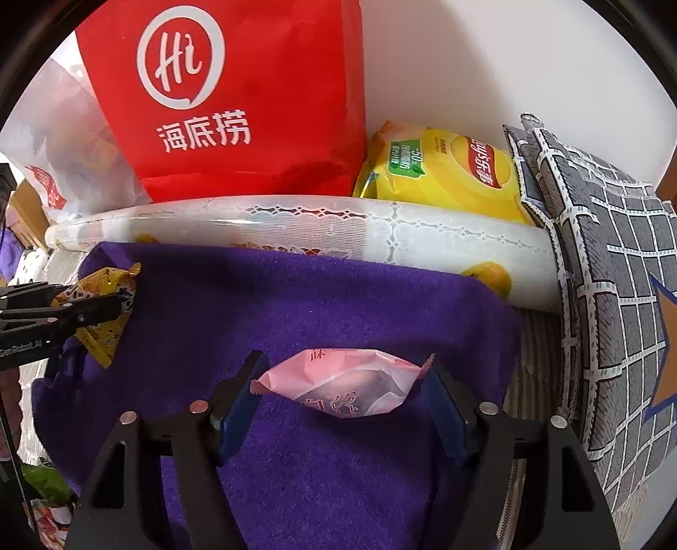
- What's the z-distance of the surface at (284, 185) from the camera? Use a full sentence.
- Looking through the camera, the surface at (284, 185) is about 177 mm away.
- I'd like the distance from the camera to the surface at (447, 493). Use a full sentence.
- The z-distance from the camera to the surface at (447, 493) is 93 mm.
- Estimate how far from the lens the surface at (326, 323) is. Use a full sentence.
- The surface at (326, 323) lies at roughly 152 mm from the camera.
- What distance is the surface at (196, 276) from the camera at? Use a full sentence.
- Looking through the camera, the surface at (196, 276) is about 165 mm away.
